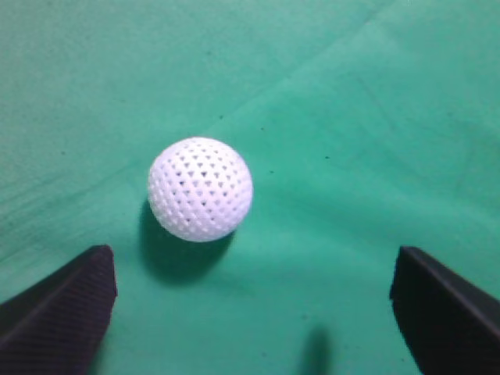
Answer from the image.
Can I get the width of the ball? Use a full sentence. From the image, the width of the ball is estimated at 1.5 in.
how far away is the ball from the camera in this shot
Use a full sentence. Along the camera's viewing axis, the ball is 5.1 in out.
